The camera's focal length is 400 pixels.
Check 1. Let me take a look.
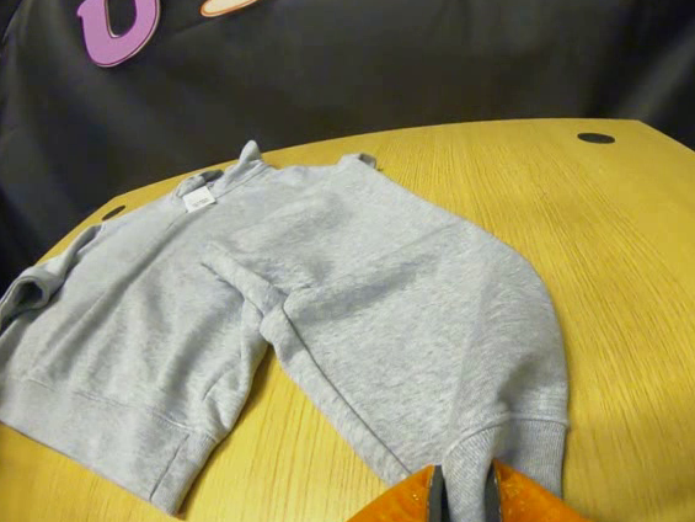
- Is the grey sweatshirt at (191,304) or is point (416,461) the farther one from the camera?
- The grey sweatshirt at (191,304)
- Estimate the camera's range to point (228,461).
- 18.3 cm
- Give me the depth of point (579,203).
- 31.9 cm
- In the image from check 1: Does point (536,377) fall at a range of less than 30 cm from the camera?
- Yep
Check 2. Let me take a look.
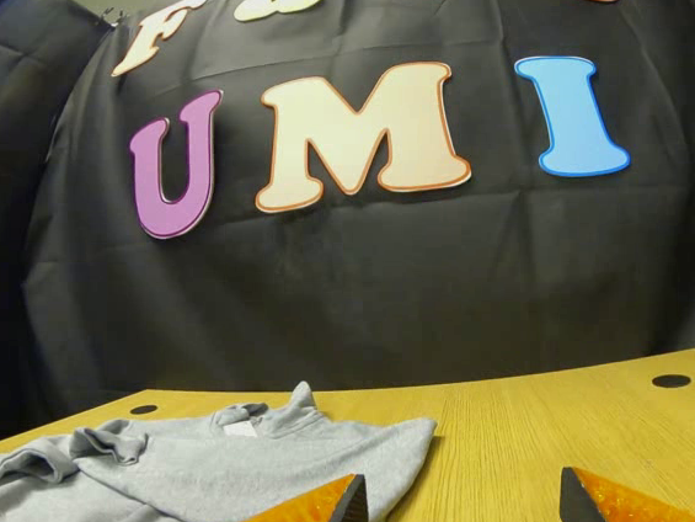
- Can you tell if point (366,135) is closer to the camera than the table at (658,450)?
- Nope
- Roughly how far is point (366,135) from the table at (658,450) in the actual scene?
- 67.8 cm
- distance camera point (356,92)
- 69.9 cm
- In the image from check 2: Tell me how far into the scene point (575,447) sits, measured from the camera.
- 28.4 cm
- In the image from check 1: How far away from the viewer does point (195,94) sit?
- 70.8 cm
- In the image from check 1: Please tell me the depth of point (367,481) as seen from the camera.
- 15.5 cm
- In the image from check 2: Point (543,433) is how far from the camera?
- 33.5 cm
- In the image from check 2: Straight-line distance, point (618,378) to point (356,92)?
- 71.7 cm
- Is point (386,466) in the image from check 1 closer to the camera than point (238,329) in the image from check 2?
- Yep
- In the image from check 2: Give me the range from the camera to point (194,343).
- 77.0 cm
